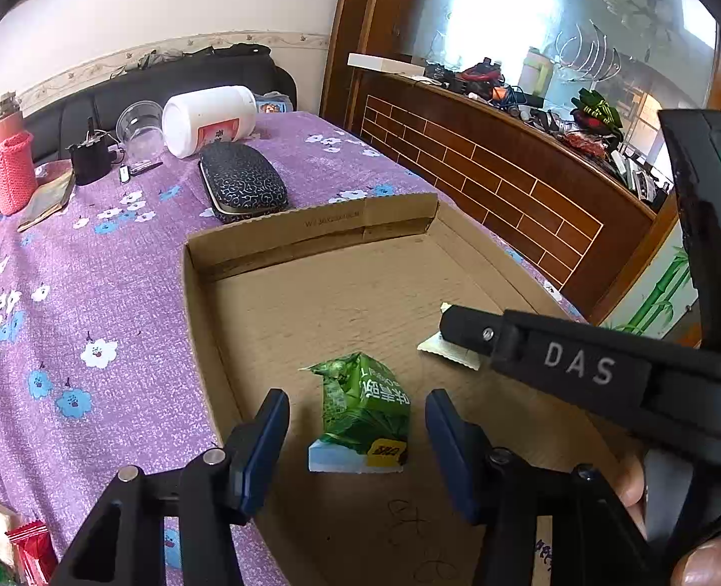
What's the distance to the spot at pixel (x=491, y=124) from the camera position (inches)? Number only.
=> 27.2
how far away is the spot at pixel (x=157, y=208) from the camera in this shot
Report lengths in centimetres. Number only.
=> 23.8
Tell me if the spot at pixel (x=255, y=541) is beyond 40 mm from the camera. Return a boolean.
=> True
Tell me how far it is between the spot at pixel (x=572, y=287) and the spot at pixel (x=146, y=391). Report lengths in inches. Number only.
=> 35.2
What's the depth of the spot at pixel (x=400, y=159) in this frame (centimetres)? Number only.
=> 101.7
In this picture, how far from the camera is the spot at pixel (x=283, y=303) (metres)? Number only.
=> 0.186
